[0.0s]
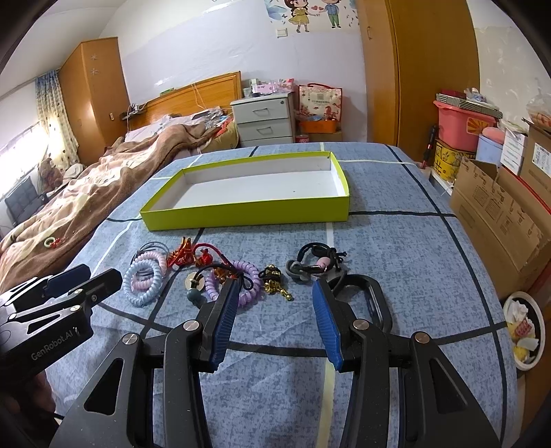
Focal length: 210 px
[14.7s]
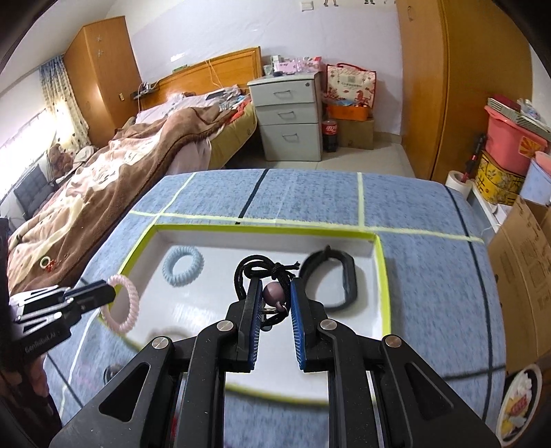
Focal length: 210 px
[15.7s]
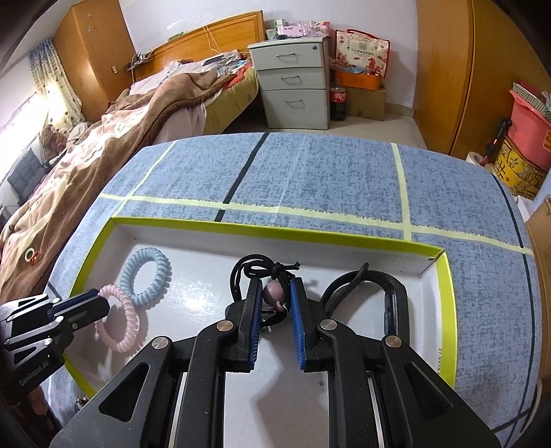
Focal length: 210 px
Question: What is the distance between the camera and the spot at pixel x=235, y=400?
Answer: 9.4 centimetres

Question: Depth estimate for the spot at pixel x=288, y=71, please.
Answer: 88.5 centimetres

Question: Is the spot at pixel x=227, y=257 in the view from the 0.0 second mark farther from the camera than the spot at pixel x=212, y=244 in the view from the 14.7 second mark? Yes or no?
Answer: No

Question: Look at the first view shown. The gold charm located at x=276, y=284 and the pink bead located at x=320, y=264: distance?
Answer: 4.1 centimetres

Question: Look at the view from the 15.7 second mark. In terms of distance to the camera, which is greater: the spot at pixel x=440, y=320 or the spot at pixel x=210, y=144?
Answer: The spot at pixel x=210, y=144

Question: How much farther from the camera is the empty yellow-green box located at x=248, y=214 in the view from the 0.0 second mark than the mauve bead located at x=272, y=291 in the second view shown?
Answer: 12.2 centimetres

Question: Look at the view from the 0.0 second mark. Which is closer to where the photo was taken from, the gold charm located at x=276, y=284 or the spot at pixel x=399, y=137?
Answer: The gold charm located at x=276, y=284

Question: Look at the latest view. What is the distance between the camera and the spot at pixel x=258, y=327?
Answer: 8.3 centimetres

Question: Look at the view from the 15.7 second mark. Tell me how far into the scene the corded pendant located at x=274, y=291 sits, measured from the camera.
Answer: 11.4 centimetres

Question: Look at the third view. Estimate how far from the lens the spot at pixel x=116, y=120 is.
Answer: 86.8 centimetres

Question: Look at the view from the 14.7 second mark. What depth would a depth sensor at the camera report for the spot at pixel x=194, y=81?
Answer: 141.1 centimetres

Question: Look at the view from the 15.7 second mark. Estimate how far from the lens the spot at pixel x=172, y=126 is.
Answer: 57.8 centimetres

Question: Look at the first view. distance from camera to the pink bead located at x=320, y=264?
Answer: 17.4 centimetres

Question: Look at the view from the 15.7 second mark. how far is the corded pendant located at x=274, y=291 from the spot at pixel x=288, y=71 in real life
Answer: 117.3 centimetres

